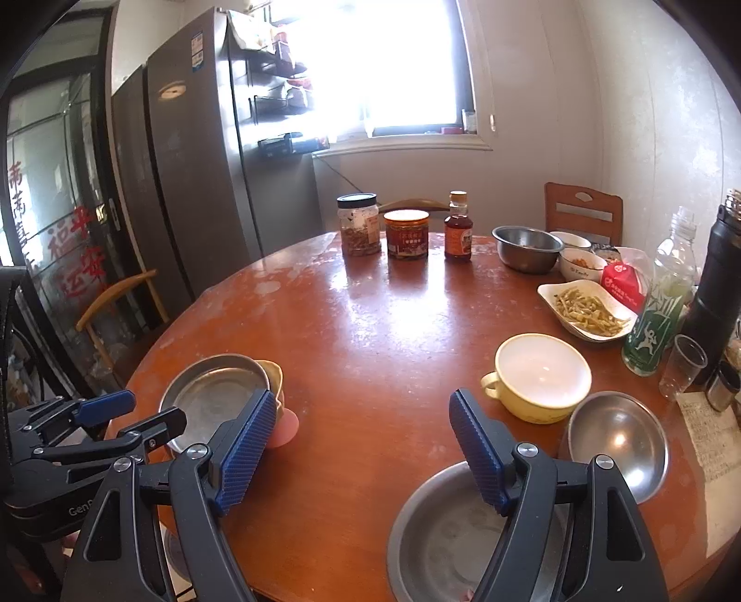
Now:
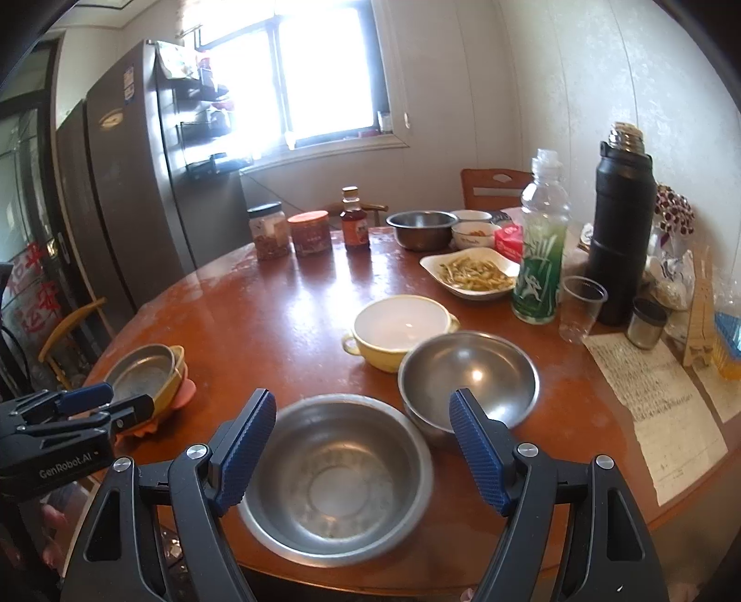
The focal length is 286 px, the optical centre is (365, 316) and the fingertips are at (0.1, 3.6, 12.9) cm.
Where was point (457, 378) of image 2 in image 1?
[601, 441]
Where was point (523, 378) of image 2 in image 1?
[656, 450]
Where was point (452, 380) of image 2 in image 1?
[597, 443]
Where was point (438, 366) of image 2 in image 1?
[589, 428]
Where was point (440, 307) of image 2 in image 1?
[576, 354]
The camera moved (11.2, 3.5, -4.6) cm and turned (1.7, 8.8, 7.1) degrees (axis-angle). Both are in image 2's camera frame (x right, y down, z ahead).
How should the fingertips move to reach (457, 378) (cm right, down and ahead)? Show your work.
In image 1: (601, 441)
Lens distortion: too large to triangulate
Estimated depth ≈ 25.0 cm
Right of the camera ≈ 8.4 cm
Down from the camera ≈ 5.6 cm
Offset = (right, down, depth) - fingertips = (8.4, 5.6, 25.0) - (0.1, 3.6, 12.9) = (8.3, 2.0, 12.1) cm
Would closing now pinch that exact spot? no
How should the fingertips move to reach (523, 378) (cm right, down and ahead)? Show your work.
In image 1: (656, 450)
Lens distortion: too large to triangulate
Estimated depth ≈ 21.6 cm
Right of the camera ≈ 13.6 cm
Down from the camera ≈ 5.3 cm
Offset = (right, down, depth) - fingertips = (13.6, 5.3, 21.6) - (0.1, 3.6, 12.9) = (13.5, 1.7, 8.7) cm
Would closing now pinch that exact spot? no
